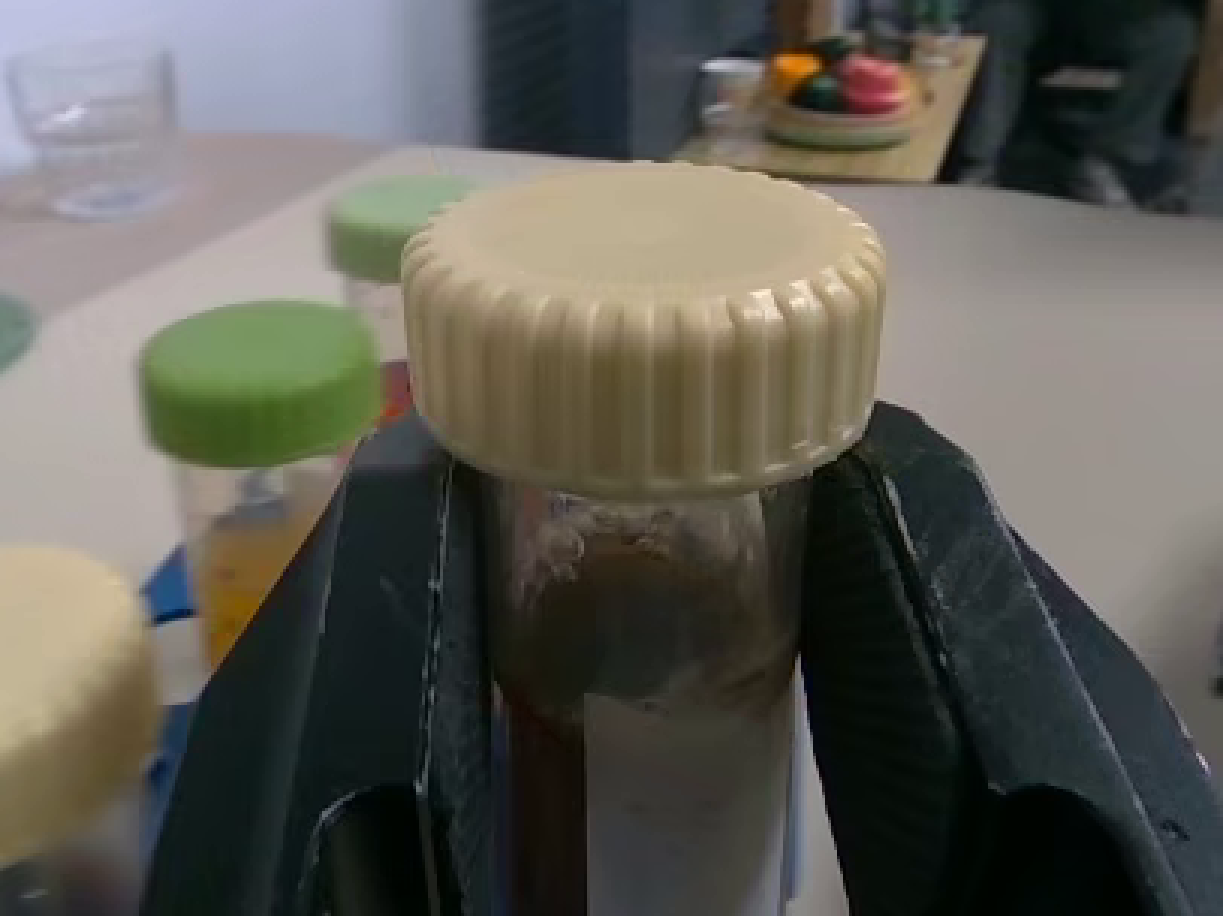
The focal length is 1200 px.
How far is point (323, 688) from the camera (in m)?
0.063
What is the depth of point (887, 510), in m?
0.073
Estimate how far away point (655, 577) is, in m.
0.077
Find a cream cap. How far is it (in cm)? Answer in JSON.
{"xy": [634, 332], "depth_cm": 6.7}
